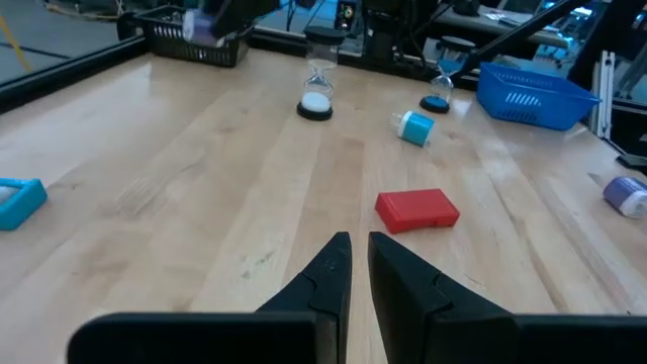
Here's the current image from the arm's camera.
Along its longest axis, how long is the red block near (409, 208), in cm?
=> 6.4 cm
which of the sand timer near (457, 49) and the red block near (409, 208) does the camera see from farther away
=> The sand timer
